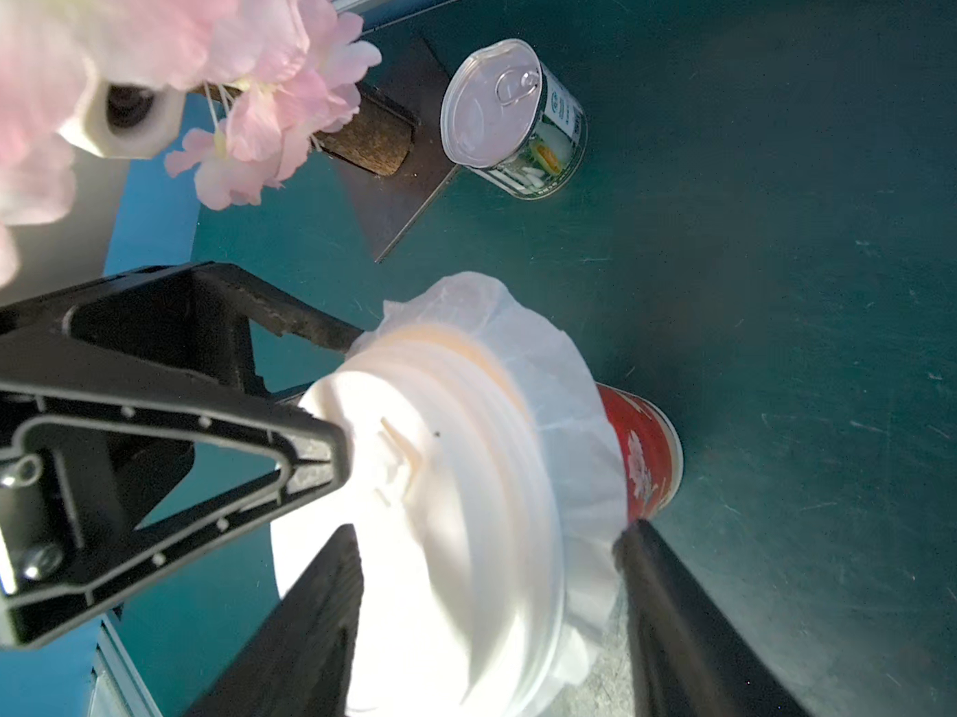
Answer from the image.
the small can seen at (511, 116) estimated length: 9.7 cm
